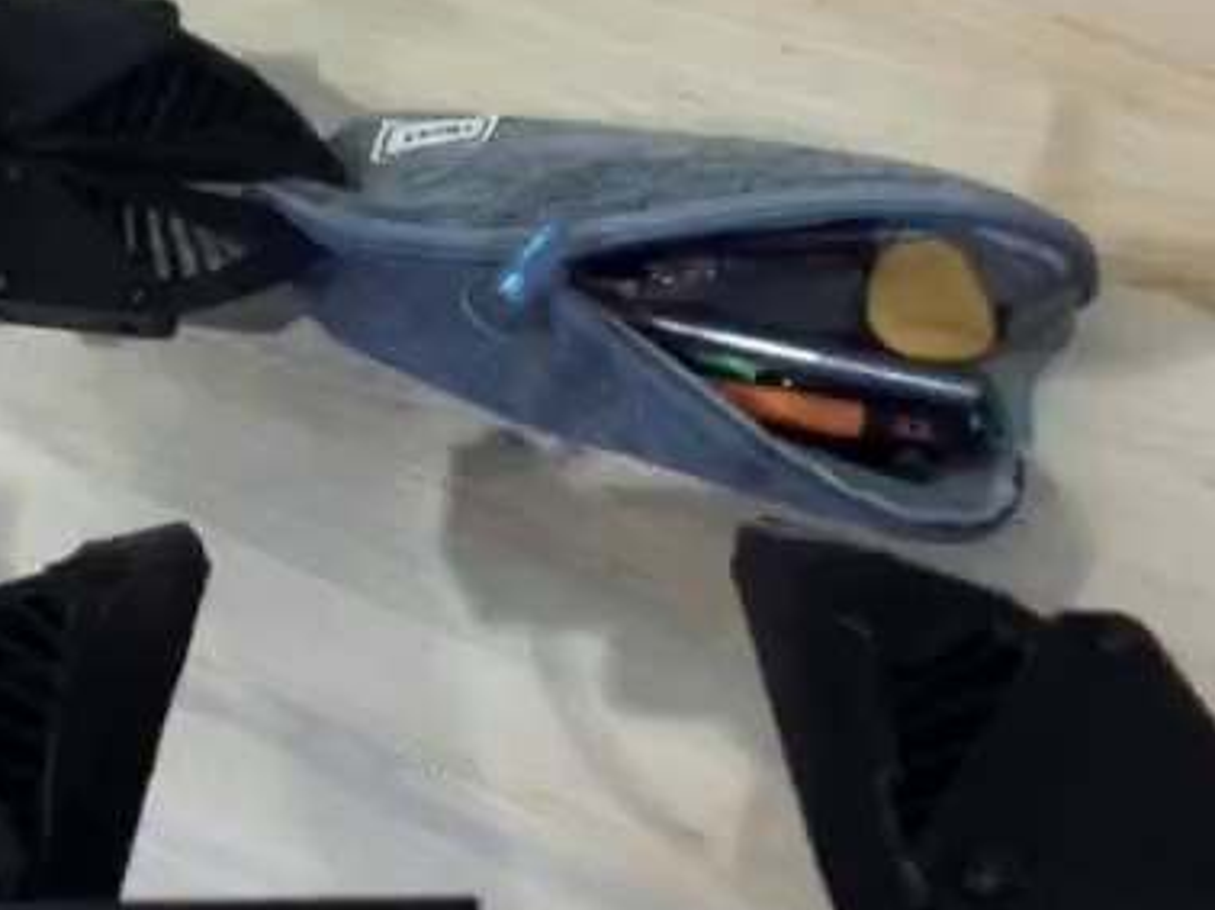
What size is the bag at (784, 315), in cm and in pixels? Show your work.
Physical size: about 19.6 cm
Opposite edges: (352, 182), (1031, 391)
Size in pixels = sqrt((1031 - 352)^2 + (391 - 182)^2) = 710 px
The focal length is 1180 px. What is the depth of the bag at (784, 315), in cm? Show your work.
Distance from the camera = focal length * physical size / size in pixels = 1180 * 19.6 / 710 = 32.6 cm
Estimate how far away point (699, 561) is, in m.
0.381
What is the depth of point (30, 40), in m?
0.309
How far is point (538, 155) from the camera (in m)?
0.313
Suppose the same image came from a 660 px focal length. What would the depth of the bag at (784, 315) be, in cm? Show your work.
Distance from the camera = focal length * physical size / size in pixels = 660 * 19.6 / 710 = 18.2 cm
